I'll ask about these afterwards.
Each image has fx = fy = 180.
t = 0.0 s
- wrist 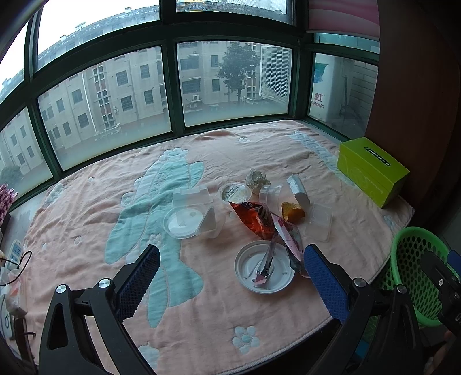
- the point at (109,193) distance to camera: 42 cm
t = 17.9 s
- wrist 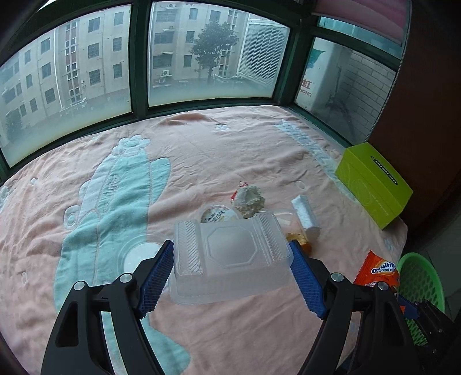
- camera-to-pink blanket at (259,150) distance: 43 cm
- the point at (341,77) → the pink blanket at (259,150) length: 90 cm
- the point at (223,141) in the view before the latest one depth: 62 cm
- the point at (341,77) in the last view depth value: 73 cm
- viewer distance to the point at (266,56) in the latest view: 55 cm
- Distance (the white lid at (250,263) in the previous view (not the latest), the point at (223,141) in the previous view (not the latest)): 46 cm
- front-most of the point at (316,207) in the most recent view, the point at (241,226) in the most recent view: The point at (241,226) in the most recent view
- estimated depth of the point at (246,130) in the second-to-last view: 70 cm
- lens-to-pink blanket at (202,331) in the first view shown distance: 19 cm
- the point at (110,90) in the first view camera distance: 46 cm
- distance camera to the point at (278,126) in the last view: 55 cm
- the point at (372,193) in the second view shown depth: 32 cm
